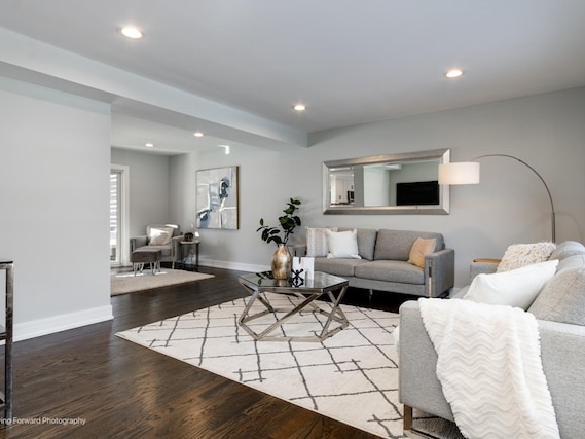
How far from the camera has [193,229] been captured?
7.84 meters

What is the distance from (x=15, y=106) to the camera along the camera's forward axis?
3.04m

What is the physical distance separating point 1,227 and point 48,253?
1.36 feet

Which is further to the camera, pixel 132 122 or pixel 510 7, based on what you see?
pixel 132 122

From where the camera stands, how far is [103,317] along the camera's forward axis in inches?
142

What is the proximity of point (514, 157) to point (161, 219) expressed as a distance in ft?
23.0

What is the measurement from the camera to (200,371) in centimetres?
242

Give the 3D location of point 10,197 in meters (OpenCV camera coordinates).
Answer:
(-2.36, -0.18, 3.02)

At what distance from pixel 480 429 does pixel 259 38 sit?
279 centimetres

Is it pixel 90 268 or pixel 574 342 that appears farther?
pixel 90 268

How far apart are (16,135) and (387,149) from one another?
168 inches

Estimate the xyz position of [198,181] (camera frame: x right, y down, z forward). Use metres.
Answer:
(-2.02, -0.82, 7.69)

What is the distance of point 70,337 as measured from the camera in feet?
10.1

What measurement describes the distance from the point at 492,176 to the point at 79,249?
4684mm

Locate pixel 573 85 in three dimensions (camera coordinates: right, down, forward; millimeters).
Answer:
(3015, -1435, 3742)

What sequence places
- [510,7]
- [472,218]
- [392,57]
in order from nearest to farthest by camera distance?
1. [510,7]
2. [392,57]
3. [472,218]

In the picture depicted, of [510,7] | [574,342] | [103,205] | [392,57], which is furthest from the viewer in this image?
[103,205]

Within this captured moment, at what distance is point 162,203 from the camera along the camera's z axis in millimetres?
8263

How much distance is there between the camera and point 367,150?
5.30 metres

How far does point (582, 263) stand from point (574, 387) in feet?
1.98

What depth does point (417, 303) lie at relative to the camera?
1651 millimetres

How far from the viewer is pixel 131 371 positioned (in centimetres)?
243

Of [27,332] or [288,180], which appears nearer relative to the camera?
[27,332]
